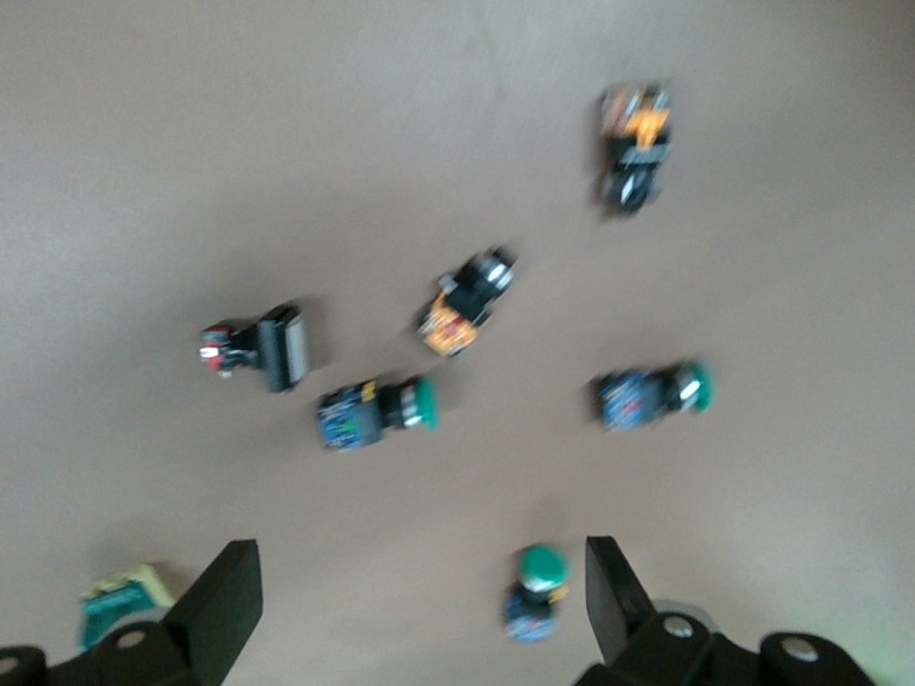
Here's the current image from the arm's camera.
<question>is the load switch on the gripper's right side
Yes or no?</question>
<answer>No</answer>
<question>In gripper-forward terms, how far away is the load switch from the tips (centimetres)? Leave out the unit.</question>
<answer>22.0</answer>
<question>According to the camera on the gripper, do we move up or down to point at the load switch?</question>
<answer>down</answer>
